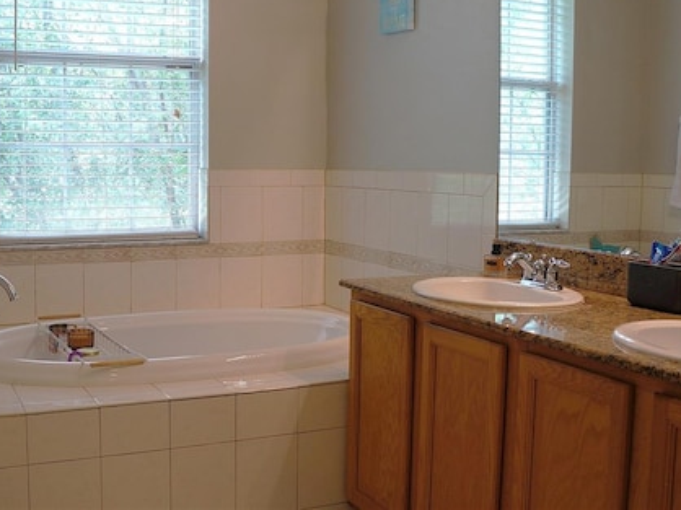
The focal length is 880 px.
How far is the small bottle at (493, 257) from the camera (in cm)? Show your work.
Endpoints: (494, 241), (494, 276)
Actual size ≈ 11.3 cm
Size in the image = 276 - 241 = 35 px
Depth = focal length · actual size / size in the image = 880 · 11.3 / 35 = 284.1 cm
